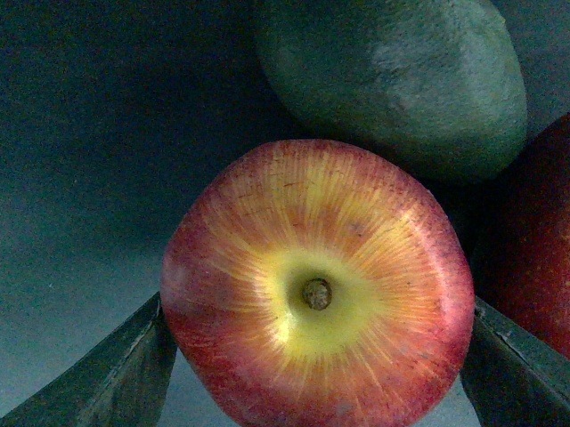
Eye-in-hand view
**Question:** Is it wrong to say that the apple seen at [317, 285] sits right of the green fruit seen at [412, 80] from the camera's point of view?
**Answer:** yes

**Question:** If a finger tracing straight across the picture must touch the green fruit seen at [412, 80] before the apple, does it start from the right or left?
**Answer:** right

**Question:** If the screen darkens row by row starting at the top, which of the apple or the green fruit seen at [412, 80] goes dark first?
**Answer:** the green fruit

